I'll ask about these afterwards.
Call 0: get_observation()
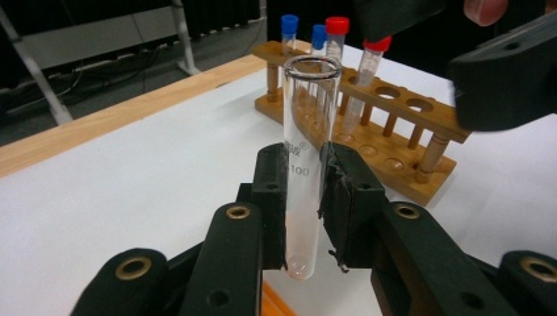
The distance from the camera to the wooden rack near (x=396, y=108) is 0.243 m.
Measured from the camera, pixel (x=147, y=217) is 0.259 m away.
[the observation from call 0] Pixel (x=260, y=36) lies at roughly 2.307 m from the camera.
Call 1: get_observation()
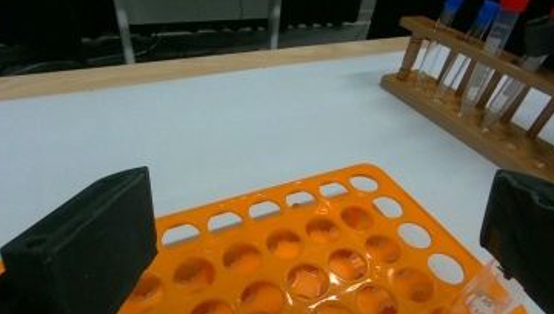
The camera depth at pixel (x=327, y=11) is 2.480 m.
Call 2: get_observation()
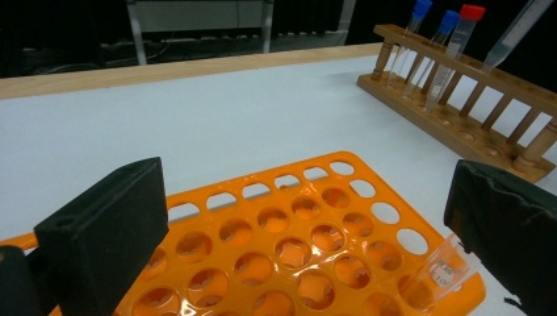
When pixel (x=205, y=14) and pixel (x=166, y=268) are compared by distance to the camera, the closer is pixel (x=166, y=268).
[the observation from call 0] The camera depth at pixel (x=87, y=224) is 0.254 m.
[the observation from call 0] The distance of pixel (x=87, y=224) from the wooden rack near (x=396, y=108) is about 0.290 m.
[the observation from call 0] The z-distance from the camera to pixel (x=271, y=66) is 0.342 m.
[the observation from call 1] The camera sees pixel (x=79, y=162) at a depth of 0.266 m.
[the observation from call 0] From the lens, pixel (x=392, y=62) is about 0.499 m away.
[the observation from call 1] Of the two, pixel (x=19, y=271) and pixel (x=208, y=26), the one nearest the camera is pixel (x=19, y=271).
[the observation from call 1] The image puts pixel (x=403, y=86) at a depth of 0.397 m.
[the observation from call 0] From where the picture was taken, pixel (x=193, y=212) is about 0.265 m away.
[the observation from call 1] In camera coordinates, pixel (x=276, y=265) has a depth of 0.153 m.
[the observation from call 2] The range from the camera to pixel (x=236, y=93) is 0.365 m.
